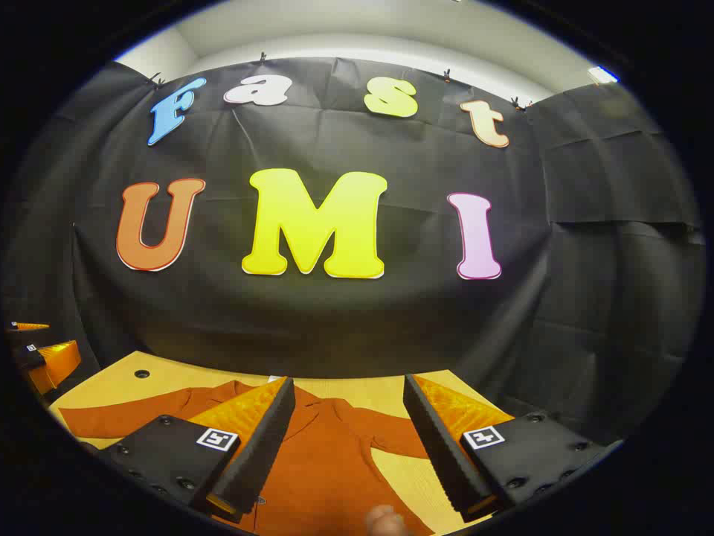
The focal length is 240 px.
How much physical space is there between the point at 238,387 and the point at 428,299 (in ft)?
1.983

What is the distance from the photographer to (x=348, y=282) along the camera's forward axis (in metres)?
0.623

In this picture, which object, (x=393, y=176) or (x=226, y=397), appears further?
(x=393, y=176)

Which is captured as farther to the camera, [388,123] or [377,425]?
[388,123]

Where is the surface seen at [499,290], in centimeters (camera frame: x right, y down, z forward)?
(49.9, 8.6, 72.7)

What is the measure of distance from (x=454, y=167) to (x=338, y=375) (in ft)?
2.946

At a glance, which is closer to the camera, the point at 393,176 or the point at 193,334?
the point at 193,334

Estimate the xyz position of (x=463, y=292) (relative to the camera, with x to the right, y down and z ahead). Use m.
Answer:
(0.336, 0.087, 0.695)

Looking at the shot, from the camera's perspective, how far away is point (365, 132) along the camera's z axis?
0.692 metres

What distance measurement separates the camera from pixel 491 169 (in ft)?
2.504

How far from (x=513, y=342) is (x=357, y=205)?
80.5 centimetres

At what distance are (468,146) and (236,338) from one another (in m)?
1.127

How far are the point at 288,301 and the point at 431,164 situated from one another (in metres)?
0.679

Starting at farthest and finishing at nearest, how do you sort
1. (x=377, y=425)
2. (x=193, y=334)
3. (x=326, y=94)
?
(x=326, y=94)
(x=193, y=334)
(x=377, y=425)

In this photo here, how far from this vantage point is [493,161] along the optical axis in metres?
0.769

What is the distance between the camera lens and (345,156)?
66.5 centimetres

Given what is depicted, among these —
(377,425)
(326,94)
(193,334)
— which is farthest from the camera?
(326,94)

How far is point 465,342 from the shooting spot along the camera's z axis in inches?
28.81

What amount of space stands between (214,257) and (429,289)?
0.612 meters

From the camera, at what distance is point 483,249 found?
71.2 cm

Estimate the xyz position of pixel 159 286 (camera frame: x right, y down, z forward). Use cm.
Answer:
(-57.0, 5.8, 51.4)

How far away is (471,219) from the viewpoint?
2.344ft

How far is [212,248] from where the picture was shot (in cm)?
56.5
